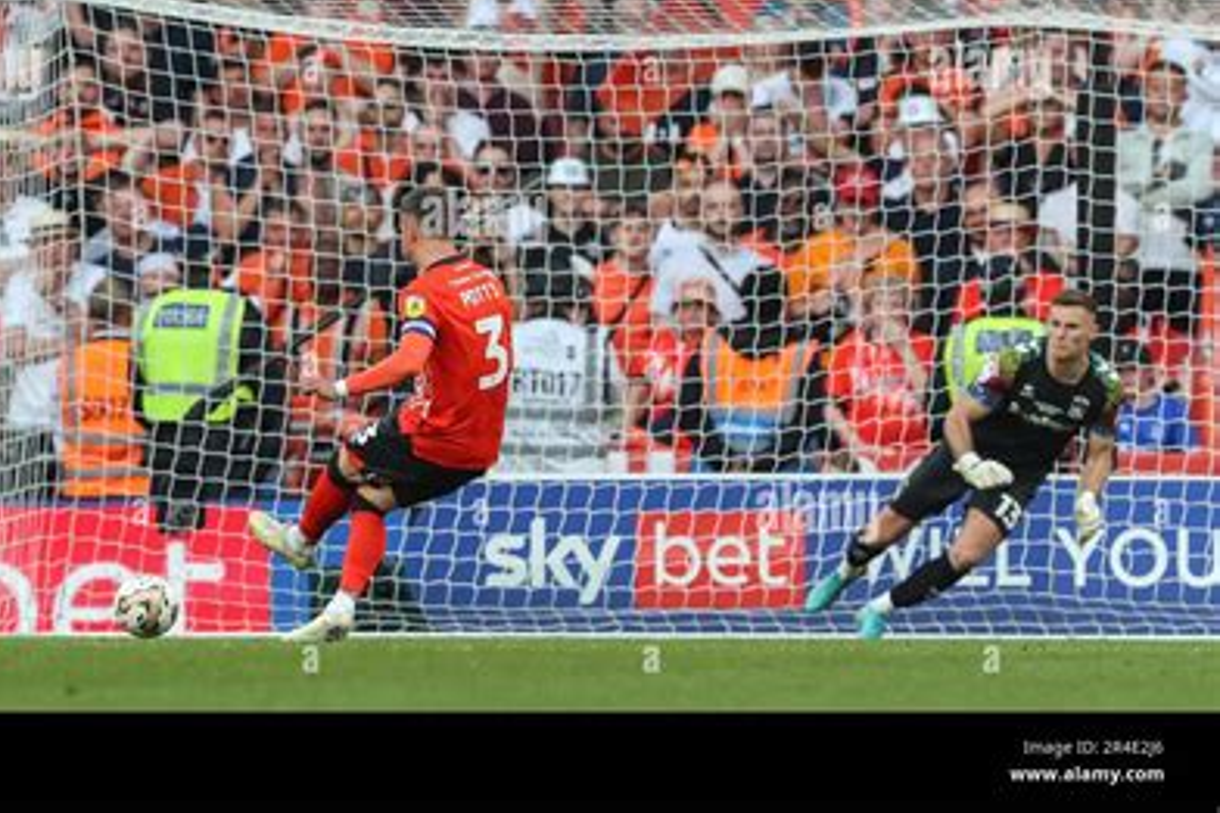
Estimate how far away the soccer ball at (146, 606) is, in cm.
1240.6
